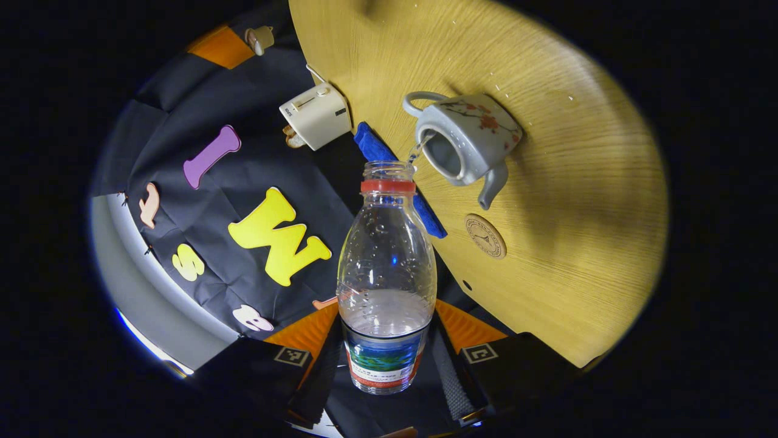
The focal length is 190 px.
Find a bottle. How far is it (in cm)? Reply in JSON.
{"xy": [387, 275], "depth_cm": 9.0}
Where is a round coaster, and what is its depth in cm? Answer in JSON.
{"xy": [484, 235], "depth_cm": 29.6}
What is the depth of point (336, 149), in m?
0.578
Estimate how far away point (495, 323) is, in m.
0.658
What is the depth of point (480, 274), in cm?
43.8
